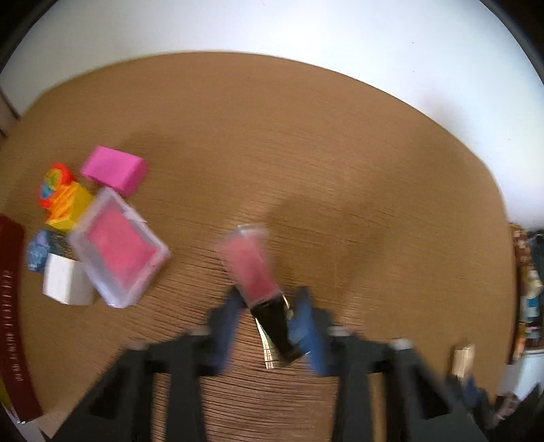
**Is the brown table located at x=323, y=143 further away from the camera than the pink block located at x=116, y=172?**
yes

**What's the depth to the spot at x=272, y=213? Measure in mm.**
145

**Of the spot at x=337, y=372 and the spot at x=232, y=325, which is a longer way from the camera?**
spot at x=232, y=325

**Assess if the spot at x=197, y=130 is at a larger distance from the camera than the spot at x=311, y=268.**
yes

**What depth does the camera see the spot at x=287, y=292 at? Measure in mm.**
132

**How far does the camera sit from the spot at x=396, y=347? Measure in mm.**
66

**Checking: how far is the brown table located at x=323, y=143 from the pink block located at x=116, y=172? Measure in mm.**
174

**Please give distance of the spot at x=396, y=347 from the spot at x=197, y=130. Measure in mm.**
204

